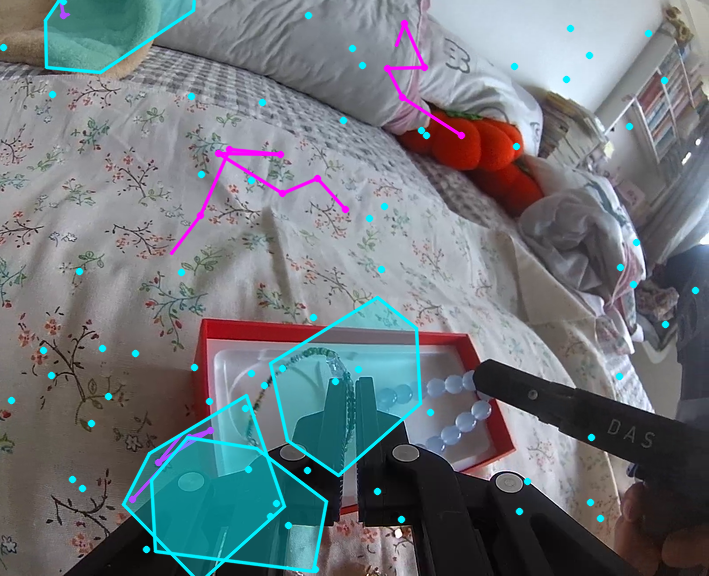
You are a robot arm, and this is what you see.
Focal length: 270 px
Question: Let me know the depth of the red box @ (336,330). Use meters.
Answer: 0.171 m

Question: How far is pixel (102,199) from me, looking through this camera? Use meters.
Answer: 0.208 m

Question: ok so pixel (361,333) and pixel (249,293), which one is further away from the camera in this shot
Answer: Pixel (249,293)

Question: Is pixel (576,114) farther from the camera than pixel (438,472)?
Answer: Yes

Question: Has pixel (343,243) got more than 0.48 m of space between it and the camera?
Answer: No

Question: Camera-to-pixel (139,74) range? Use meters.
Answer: 0.262 m

